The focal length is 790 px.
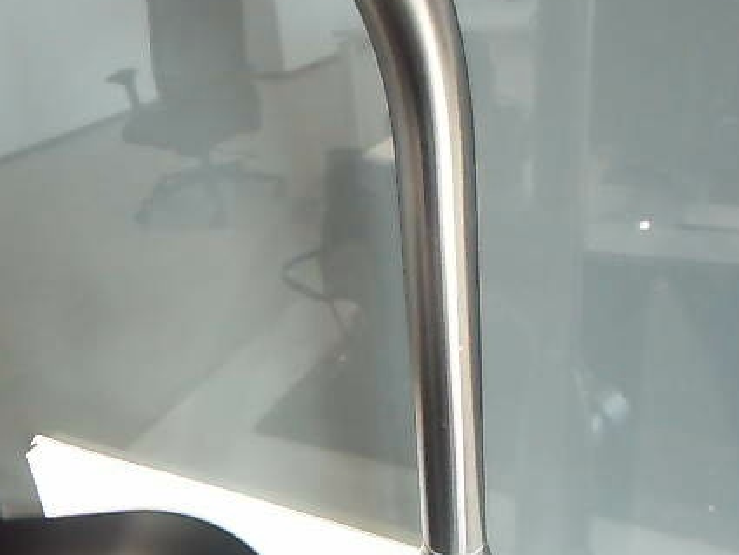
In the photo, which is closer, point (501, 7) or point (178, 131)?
point (501, 7)

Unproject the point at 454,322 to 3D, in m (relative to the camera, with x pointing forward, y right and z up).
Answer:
(0.256, 0.028, -0.015)

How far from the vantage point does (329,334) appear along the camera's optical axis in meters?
0.37

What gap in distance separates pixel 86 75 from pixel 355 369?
18.5 centimetres

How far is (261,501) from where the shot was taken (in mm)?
447

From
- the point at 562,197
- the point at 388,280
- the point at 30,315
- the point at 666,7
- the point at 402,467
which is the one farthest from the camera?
the point at 30,315

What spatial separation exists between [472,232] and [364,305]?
11.9 centimetres

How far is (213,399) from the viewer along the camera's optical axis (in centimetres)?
42.7

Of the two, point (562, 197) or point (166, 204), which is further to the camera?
point (166, 204)

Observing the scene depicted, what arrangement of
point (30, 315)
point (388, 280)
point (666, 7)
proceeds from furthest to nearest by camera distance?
point (30, 315), point (388, 280), point (666, 7)

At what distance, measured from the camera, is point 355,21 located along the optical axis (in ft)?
0.99

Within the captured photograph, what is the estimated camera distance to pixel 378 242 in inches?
13.34

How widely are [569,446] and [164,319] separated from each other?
0.21 meters

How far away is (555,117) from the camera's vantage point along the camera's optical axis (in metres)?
0.29

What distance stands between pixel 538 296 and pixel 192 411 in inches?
8.44

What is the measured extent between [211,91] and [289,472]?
205 millimetres

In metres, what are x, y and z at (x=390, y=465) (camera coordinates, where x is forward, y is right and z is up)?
(0.391, 0.010, -0.094)

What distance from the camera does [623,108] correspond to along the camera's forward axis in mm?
280

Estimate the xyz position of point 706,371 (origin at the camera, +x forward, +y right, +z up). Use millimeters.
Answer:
(305, 129, -36)

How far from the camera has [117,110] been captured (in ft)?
1.21

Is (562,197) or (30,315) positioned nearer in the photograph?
(562,197)

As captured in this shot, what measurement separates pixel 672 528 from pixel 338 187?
0.673 feet

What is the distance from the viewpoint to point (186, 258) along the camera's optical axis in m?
0.39
